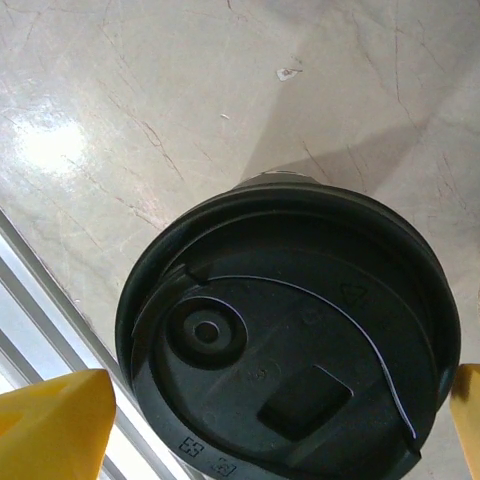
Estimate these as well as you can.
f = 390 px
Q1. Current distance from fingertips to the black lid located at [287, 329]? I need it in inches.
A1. 0.7 in

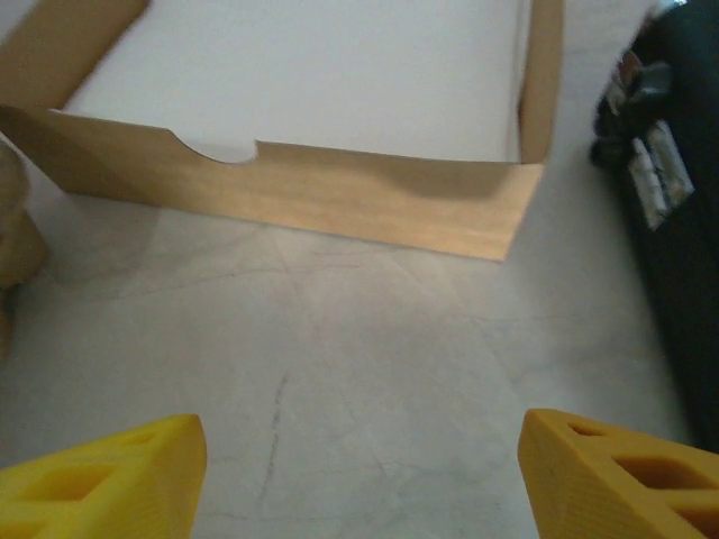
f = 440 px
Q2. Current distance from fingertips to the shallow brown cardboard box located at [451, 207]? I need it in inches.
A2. 3.5 in

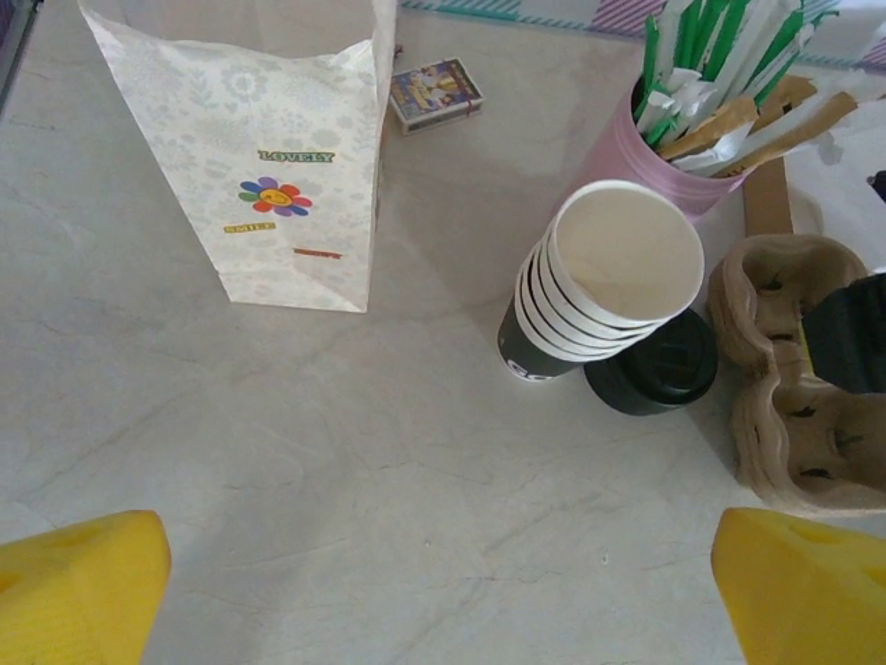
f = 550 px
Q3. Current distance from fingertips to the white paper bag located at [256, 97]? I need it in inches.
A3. 8.2 in

